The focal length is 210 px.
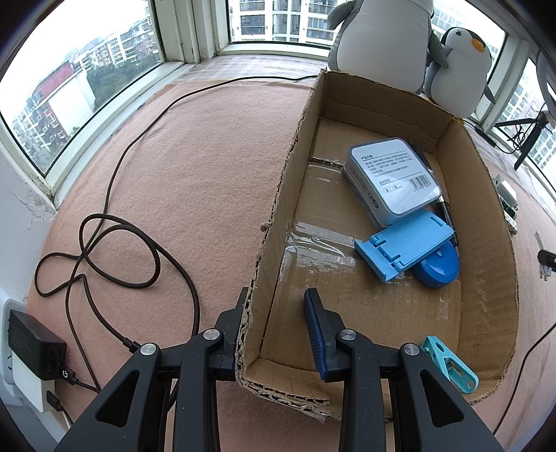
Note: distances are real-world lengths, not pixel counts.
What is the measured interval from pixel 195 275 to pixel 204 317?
0.100 feet

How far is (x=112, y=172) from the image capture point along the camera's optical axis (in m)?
0.186

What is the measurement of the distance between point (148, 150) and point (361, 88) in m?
0.244

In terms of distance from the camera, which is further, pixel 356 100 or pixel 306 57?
pixel 306 57

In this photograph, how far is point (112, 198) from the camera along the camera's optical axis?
0.555ft

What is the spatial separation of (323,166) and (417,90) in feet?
0.978

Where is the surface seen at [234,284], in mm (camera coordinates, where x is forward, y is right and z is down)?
(139, -30, 32)

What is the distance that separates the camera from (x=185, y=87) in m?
0.271

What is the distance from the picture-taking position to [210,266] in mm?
144

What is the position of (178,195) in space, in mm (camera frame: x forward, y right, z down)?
(170, -89, -36)

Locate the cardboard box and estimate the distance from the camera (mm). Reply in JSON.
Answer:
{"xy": [278, 195], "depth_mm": 94}

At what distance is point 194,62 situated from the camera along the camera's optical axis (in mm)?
334

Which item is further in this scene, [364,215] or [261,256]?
[364,215]

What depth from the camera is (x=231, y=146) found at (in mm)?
197

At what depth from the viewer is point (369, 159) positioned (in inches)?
5.94

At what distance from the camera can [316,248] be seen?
0.146 metres

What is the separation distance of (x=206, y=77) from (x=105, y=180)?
0.264 m

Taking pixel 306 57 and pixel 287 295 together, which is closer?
pixel 287 295
